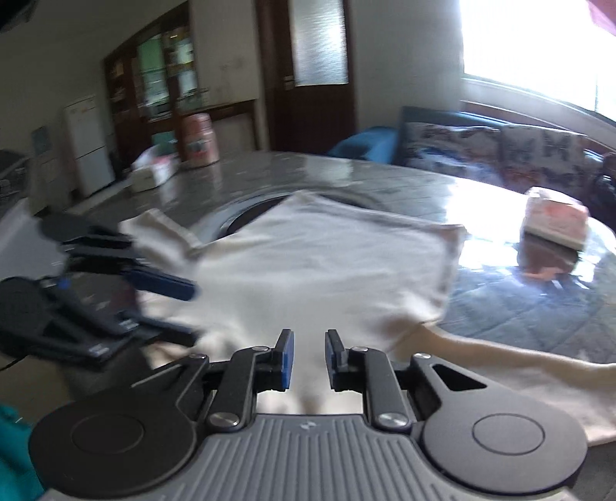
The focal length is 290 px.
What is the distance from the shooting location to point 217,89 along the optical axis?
2.302m

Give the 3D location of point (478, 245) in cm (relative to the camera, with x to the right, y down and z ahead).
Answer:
(22.9, -2.9, 33.4)

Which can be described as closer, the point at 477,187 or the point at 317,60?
the point at 477,187

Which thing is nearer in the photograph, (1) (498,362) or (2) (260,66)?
(1) (498,362)

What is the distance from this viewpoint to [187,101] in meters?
2.199

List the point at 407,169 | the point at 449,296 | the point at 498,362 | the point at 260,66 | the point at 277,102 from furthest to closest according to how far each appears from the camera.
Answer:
the point at 277,102
the point at 260,66
the point at 407,169
the point at 449,296
the point at 498,362

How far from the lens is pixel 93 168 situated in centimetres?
300.0

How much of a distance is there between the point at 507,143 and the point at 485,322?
1.710 metres

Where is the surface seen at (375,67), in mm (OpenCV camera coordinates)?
(490, -1428, 1643)

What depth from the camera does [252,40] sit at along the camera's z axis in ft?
6.174

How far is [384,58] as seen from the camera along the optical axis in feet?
5.176

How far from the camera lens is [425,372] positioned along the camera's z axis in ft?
0.248

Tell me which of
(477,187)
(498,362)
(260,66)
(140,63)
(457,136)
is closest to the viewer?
(498,362)

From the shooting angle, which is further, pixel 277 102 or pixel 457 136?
pixel 277 102

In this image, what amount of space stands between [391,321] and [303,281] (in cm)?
10.4

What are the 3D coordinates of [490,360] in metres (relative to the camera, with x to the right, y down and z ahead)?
(0.146, 0.075, 0.186)

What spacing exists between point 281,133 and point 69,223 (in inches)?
102.55

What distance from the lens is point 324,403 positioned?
0.578 ft

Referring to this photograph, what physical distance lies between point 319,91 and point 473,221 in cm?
225.9

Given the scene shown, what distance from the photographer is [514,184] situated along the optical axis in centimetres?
133.9

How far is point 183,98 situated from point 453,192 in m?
2.668

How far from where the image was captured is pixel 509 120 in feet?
5.086

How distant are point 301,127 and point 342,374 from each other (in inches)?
103.47
